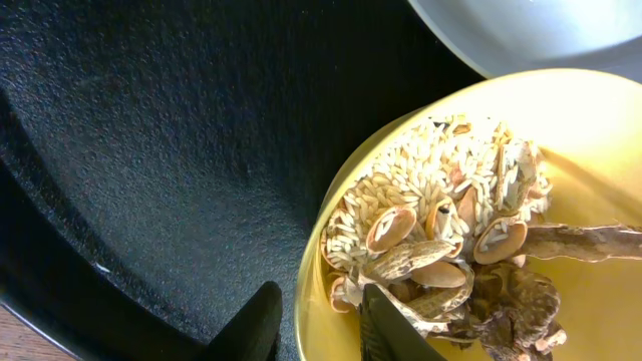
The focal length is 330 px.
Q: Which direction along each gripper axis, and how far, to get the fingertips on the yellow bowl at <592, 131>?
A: It's 8.0 centimeters to the right, 4.5 centimeters up and 2.0 centimeters forward.
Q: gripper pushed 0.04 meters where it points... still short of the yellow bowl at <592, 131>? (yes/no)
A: no
